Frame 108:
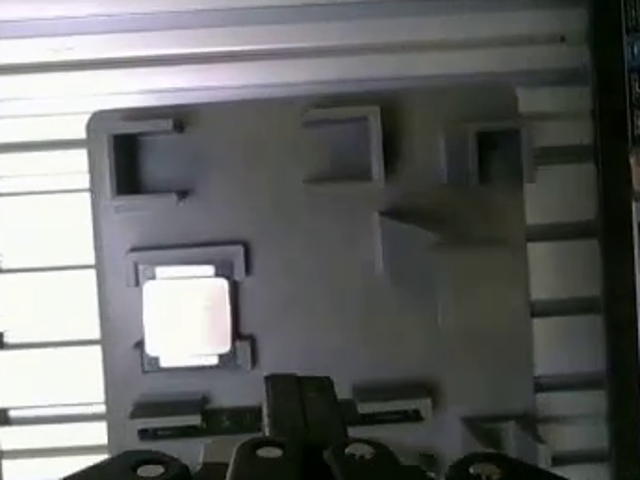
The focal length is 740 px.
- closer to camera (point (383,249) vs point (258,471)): Point (258,471).
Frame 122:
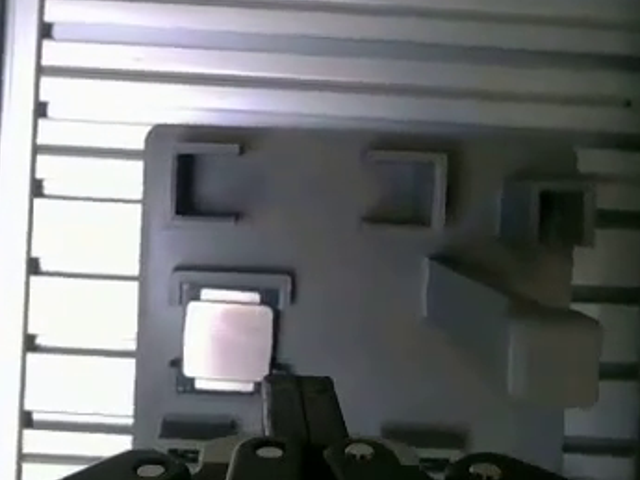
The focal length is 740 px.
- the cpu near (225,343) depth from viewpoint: 35.5 cm.
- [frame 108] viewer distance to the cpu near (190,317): 35.4 cm.
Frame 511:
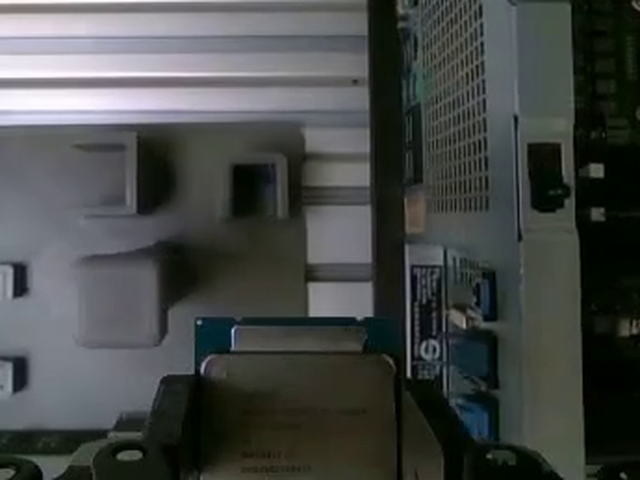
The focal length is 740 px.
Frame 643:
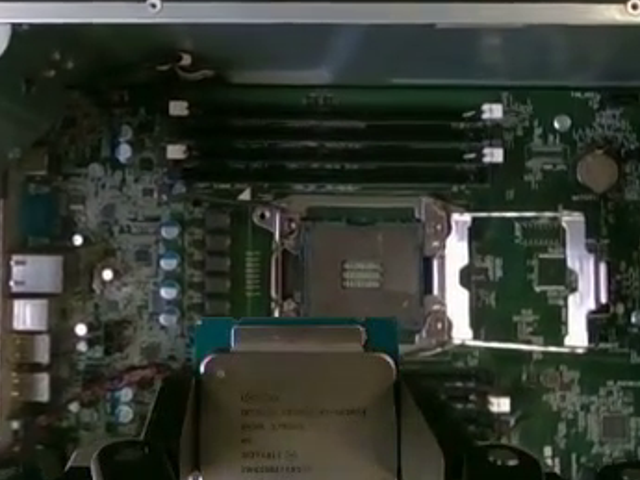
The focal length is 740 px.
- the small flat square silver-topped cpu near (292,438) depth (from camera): 16.0 cm.
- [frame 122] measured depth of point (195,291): 35.4 cm.
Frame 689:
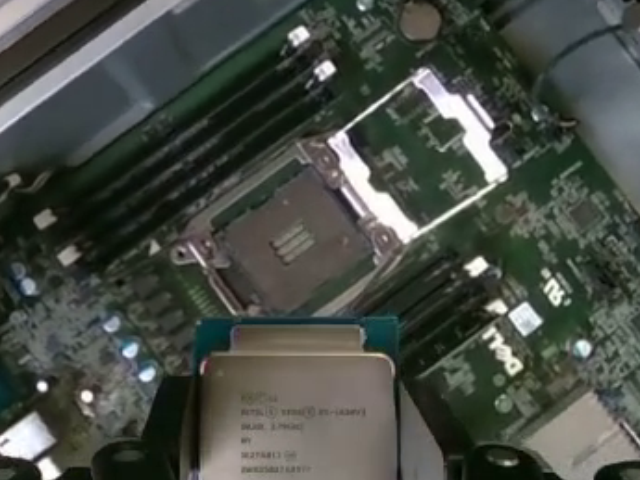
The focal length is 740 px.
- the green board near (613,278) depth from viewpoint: 36.5 cm.
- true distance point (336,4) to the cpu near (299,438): 25.1 cm.
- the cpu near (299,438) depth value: 15.9 cm.
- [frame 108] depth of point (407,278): 34.4 cm.
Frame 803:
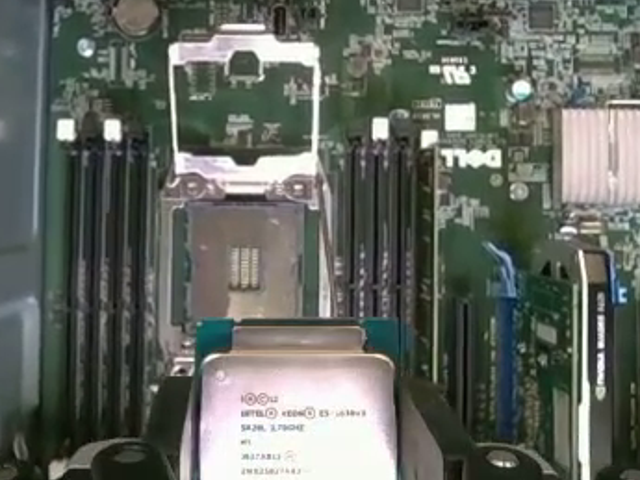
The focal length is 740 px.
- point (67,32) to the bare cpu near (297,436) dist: 23.8 cm.
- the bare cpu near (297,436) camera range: 15.3 cm.
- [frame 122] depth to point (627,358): 40.0 cm.
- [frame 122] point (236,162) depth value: 36.0 cm.
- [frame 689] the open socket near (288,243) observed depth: 35.2 cm.
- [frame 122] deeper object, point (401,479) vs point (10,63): Point (10,63).
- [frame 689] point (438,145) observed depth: 36.0 cm.
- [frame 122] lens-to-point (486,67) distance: 37.7 cm.
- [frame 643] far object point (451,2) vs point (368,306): Point (368,306).
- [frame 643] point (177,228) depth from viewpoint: 34.2 cm.
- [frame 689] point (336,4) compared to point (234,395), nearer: Point (234,395).
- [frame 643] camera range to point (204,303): 35.1 cm.
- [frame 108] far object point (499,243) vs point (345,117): Point (499,243).
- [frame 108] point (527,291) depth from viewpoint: 39.0 cm.
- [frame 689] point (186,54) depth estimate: 29.9 cm.
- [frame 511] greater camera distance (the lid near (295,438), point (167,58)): Point (167,58).
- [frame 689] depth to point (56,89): 20.2 cm.
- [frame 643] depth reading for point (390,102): 35.6 cm.
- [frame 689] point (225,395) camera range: 15.8 cm.
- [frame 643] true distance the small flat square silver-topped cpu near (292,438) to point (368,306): 19.8 cm.
